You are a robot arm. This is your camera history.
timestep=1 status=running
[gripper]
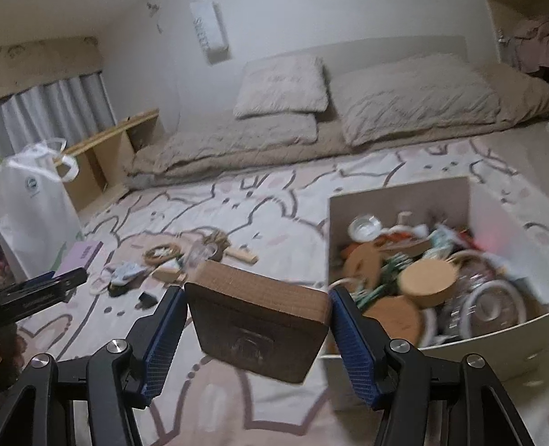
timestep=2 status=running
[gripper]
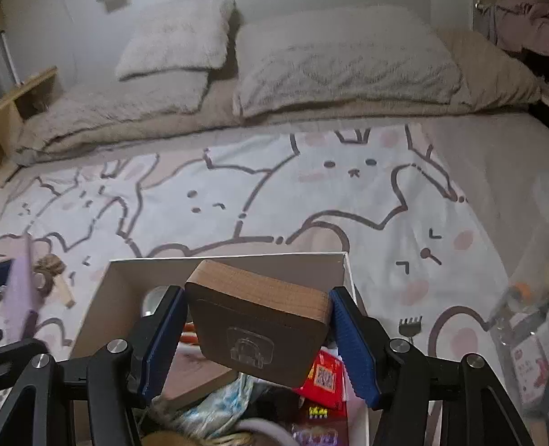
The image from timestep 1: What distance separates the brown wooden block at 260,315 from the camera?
0.101 m.

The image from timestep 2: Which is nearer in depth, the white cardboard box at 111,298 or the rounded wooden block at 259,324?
The rounded wooden block is nearer.

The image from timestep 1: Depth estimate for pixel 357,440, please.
About 0.206 m.

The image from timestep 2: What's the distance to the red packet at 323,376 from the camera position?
0.233 m or so.

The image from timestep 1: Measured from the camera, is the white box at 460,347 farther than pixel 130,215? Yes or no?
no

